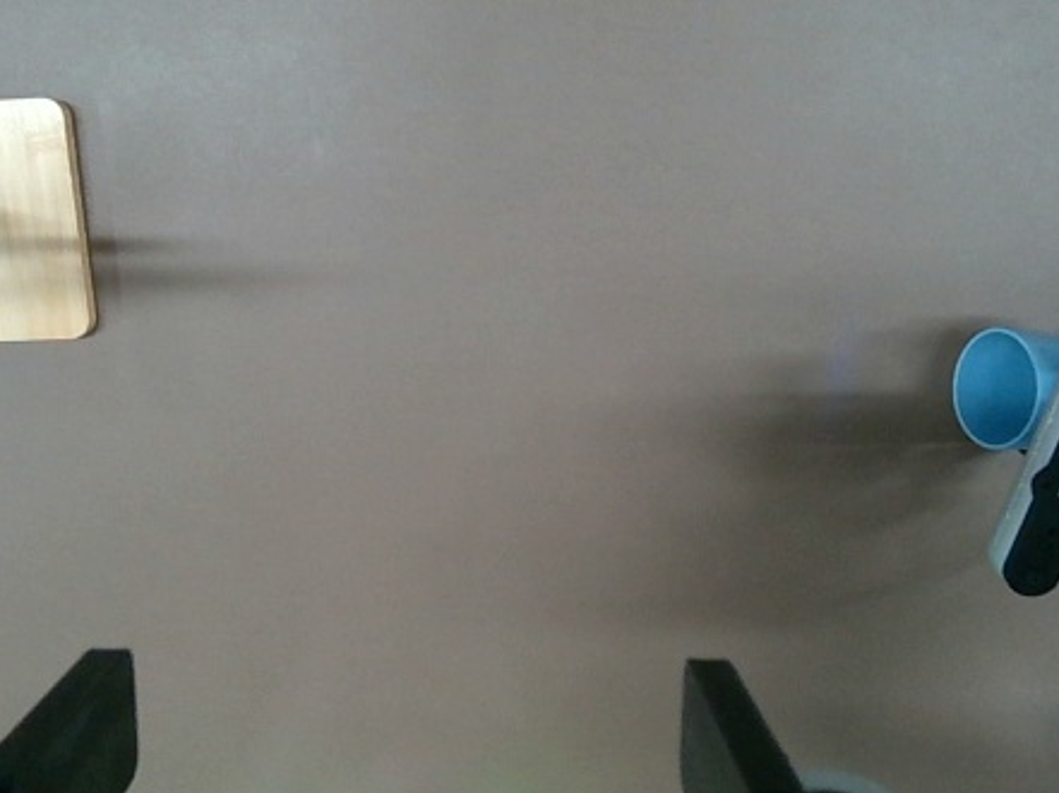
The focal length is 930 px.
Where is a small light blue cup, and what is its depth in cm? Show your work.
Pixel: (1007, 371)
Opposite edges: (971, 437), (1035, 333)
Size in pixels = sqrt((1035 - 971)^2 + (437 - 333)^2) = 122 px
Actual size: about 7.8 cm
Distance from the camera = focal length * actual size / size in pixels = 930 * 7.8 / 122 = 59.5 cm
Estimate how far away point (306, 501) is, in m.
0.67
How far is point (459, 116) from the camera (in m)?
0.61
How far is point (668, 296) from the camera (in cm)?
62.8
